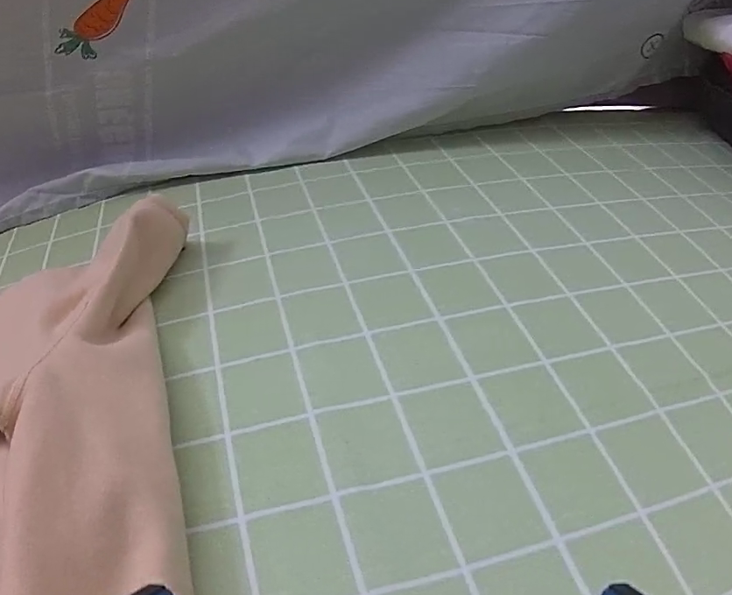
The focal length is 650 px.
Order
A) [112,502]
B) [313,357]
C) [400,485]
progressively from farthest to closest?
[313,357], [400,485], [112,502]

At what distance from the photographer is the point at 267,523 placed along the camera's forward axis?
9.37 inches

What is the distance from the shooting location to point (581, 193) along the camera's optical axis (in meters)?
0.444

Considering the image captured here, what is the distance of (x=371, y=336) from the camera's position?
325 mm

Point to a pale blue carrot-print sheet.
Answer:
(204, 14)

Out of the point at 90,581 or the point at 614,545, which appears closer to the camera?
the point at 90,581

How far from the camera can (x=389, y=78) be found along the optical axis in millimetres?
481

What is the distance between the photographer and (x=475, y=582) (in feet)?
0.696

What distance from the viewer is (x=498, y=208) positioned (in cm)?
42.7

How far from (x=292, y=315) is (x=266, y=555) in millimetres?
144

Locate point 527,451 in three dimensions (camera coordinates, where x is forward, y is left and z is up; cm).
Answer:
(26.0, -6.7, -6.3)

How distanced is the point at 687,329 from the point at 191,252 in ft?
0.971

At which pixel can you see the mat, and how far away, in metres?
(554, 391), 0.288 metres

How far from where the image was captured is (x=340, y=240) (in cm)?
40.2

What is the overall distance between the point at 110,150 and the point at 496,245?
0.991 ft

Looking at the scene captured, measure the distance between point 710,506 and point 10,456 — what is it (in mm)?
276

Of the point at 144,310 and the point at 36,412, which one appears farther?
the point at 144,310

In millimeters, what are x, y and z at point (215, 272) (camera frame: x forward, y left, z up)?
(383, 89, 17)

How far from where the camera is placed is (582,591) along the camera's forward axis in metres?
0.205
